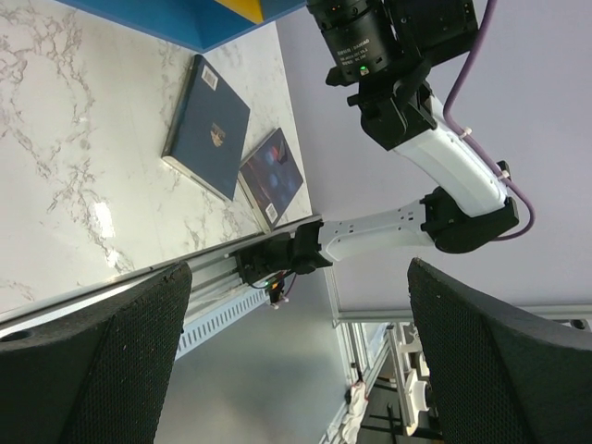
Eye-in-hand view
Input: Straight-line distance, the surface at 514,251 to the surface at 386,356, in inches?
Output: It comes to 28.0 inches.
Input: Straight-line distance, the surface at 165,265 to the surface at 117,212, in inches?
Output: It comes to 4.0 inches.
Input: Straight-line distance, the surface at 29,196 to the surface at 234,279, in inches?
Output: It comes to 13.7 inches.
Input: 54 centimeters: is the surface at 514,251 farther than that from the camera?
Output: yes
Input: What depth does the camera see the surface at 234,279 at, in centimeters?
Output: That's 65.5 centimeters.
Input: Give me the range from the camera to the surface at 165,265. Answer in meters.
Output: 0.528 meters or so.
